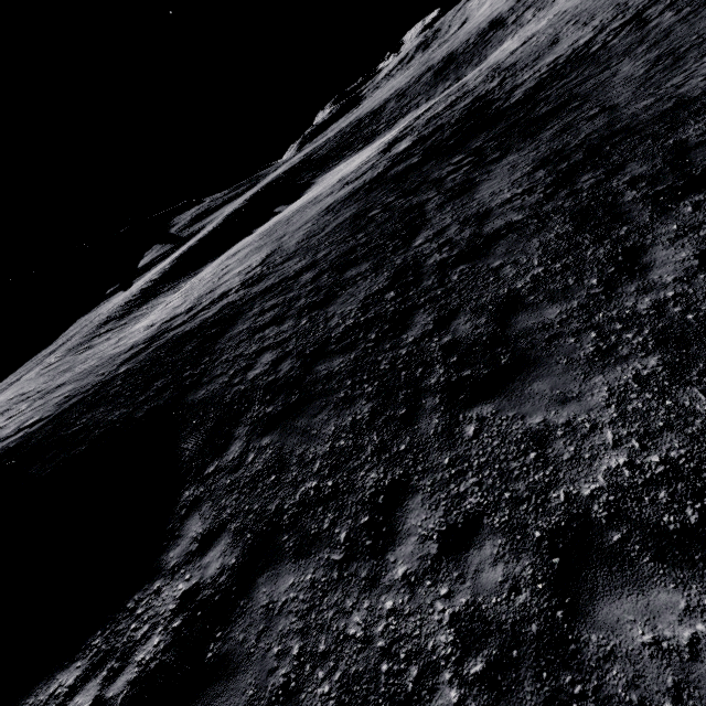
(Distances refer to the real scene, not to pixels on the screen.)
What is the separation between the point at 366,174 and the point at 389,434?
17.1m

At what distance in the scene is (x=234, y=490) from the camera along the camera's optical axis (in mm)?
6453

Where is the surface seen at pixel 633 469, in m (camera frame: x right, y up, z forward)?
(3.10, -1.28, 3.90)

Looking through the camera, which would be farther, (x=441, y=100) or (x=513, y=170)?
(x=441, y=100)

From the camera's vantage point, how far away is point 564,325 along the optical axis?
5.69 meters

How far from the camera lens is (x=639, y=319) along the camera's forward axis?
5.17 meters

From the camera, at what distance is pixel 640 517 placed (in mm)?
3580

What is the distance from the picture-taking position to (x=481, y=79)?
74.0 ft

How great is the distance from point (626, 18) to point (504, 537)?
2367cm

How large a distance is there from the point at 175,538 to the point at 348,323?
219 inches

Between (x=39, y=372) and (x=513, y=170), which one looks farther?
(x=39, y=372)

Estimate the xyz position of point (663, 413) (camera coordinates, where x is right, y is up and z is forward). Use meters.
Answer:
(3.65, -0.71, 4.15)

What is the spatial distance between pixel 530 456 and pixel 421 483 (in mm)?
1450

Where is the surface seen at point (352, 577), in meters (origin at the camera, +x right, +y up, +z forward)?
(-0.01, -2.83, 4.45)

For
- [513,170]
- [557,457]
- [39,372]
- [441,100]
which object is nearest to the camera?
[557,457]

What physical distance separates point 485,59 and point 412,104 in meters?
7.97

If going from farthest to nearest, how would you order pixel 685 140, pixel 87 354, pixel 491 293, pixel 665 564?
pixel 87 354
pixel 685 140
pixel 491 293
pixel 665 564

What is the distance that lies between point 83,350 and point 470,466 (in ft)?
74.5

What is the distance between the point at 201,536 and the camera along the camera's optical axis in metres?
6.09

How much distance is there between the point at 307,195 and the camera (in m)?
26.7

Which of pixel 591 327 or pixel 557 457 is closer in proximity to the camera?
pixel 557 457

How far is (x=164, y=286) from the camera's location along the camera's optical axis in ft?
83.3

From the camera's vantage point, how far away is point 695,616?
2969 mm
